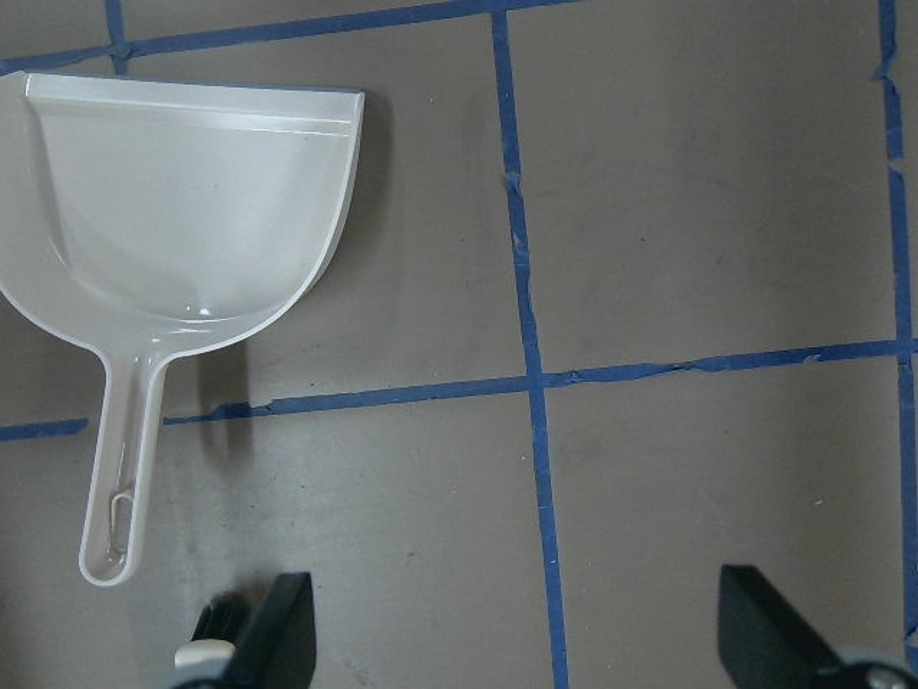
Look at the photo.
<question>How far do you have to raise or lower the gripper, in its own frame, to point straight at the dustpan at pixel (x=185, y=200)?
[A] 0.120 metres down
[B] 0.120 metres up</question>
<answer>B</answer>
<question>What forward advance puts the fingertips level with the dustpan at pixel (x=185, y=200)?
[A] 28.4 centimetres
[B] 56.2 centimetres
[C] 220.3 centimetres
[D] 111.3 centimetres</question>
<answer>A</answer>
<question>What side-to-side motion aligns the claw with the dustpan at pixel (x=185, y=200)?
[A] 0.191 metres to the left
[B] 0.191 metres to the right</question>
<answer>A</answer>
